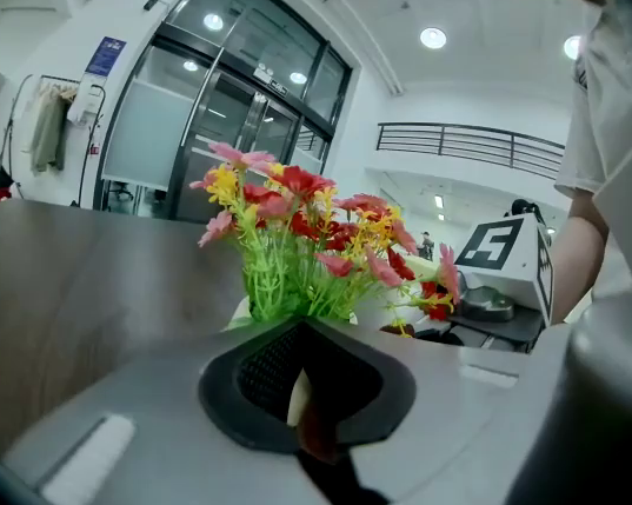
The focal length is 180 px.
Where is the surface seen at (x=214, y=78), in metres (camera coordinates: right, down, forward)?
(-1.289, -2.224, 1.432)

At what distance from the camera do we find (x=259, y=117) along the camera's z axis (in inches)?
83.48

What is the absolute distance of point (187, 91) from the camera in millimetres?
1329

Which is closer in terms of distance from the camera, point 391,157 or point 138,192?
point 138,192

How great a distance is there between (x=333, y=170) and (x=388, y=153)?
1.682 m

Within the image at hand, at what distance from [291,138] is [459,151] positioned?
139.52 inches

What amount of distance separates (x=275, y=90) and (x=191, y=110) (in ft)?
4.304

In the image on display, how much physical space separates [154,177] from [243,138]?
1.318 m

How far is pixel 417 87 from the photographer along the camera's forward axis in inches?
126.63

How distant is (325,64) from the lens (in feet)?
8.125

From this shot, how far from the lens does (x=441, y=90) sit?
9.359 feet

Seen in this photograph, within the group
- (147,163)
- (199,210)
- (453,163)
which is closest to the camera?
(147,163)

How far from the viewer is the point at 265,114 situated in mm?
2156

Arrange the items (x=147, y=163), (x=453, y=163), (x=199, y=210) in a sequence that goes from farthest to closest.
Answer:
(x=453, y=163)
(x=199, y=210)
(x=147, y=163)

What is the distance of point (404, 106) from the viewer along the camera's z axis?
3.486 m

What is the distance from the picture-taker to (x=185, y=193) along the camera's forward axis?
1888mm

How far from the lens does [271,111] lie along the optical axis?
7.183ft

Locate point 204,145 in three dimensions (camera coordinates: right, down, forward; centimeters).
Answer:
(-145.0, -136.8, 179.7)

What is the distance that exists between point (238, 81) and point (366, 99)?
301.8 centimetres

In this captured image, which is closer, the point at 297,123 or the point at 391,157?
the point at 297,123

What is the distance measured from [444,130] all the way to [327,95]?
273.5 cm

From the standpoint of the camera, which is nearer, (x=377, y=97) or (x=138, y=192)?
(x=138, y=192)

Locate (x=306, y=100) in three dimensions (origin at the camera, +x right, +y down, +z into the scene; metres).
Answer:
(-0.129, -2.730, 2.533)
